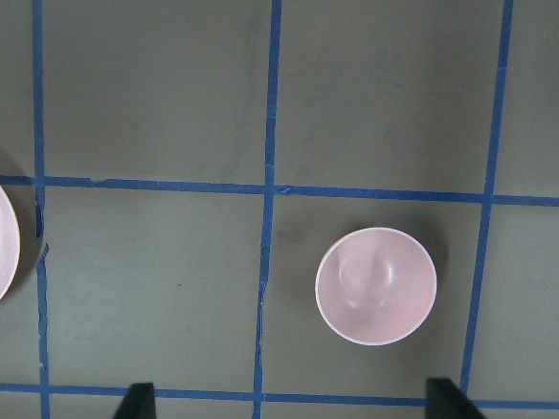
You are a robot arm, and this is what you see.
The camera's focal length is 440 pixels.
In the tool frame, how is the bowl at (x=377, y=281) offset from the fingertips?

right by 0.122m; down by 0.034m; forward by 0.335m

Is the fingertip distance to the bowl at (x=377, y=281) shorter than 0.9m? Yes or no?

yes

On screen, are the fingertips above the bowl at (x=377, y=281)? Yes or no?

no

